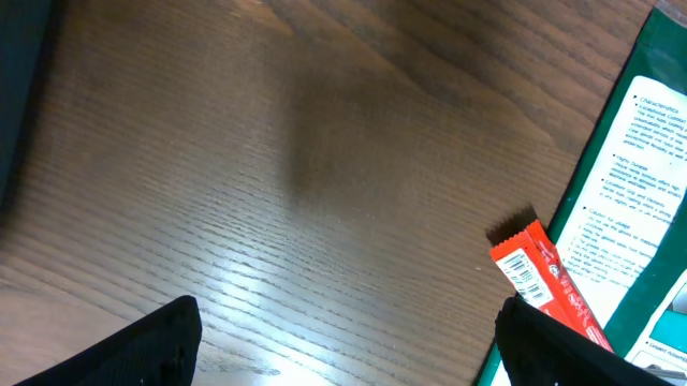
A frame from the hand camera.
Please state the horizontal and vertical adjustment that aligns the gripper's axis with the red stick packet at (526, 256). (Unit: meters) It's 0.099 m right and 0.043 m down in the gripper's frame.
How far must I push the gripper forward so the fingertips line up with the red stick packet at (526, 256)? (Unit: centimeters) Approximately 8.5 cm.
